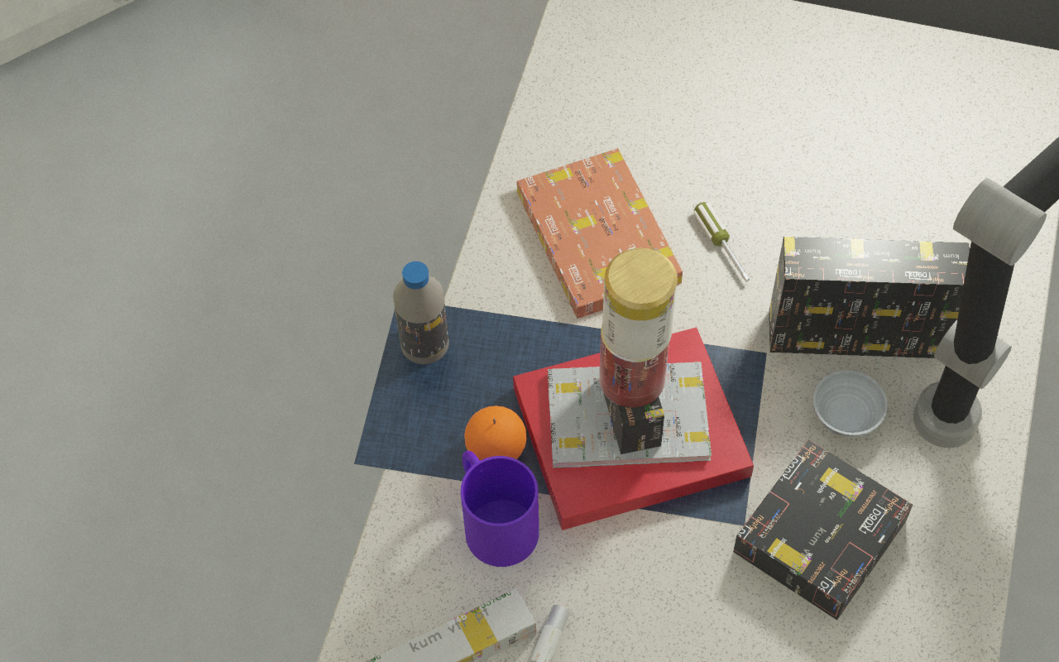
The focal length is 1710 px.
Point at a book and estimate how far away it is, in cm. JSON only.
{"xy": [594, 429], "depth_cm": 198.1}
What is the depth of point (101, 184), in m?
3.06
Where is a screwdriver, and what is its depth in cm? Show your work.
Pixel: (716, 232)
Opposite edges: (698, 203), (748, 281)
Apparent size = √((748 - 698)² + (281 - 203)²) = 93 px
Actual size ≈ 12.2 cm
Distance = focal length · actual size / apparent size = 1710 · 12.2 / 93 = 224.3 cm
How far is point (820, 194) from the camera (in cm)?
220.2
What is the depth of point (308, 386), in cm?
283.9
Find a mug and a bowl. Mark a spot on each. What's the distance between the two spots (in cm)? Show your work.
Mug: at (499, 502), depth ≈ 197.9 cm
Bowl: at (850, 403), depth ≈ 203.9 cm
Difference across the image ≈ 43.1 cm
Depth difference = 203.9 - 197.9 = 6.0 cm
Distance = √(difference across the image² + depth difference²) = √(43.1² + 6.0²) = 43.5 cm
